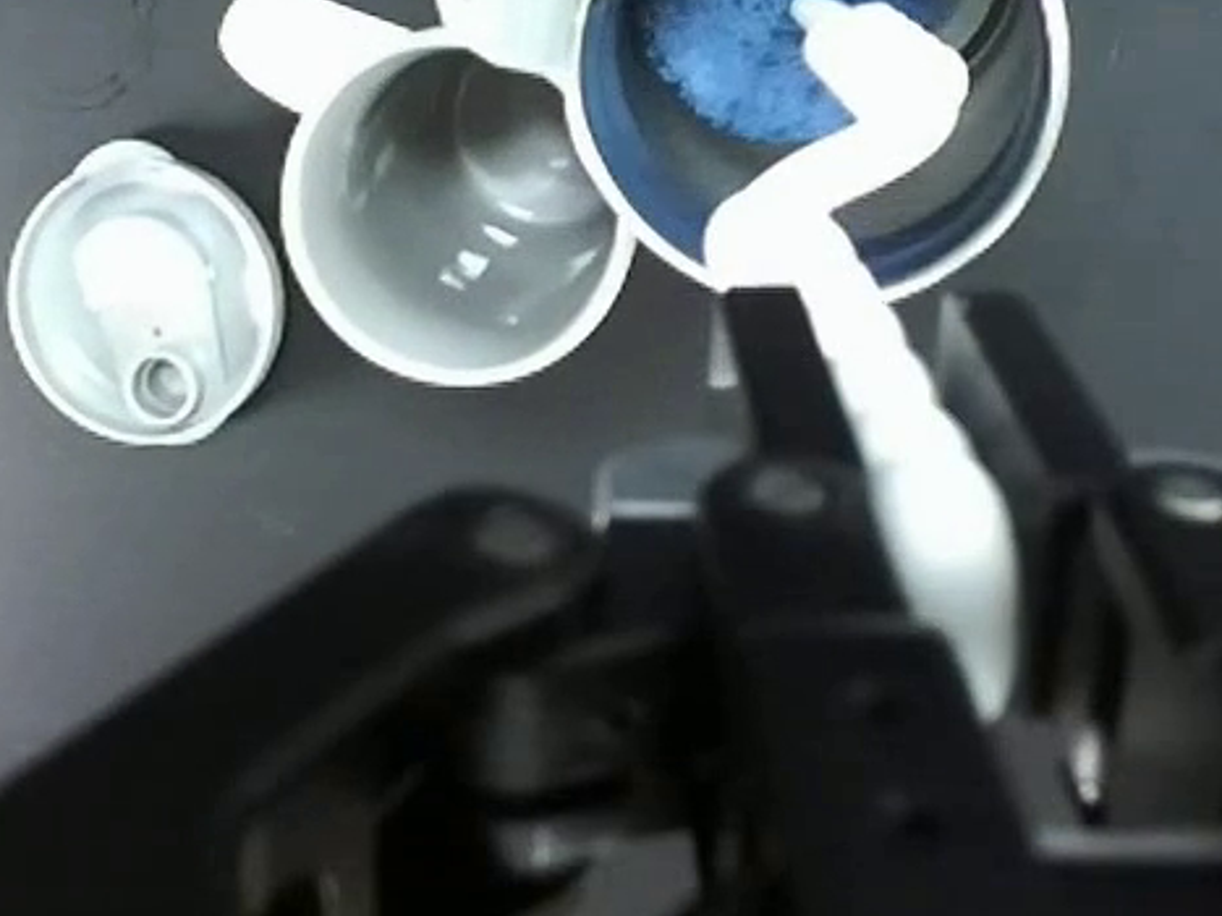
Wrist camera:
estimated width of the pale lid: 3 inches.
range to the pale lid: 23 inches.
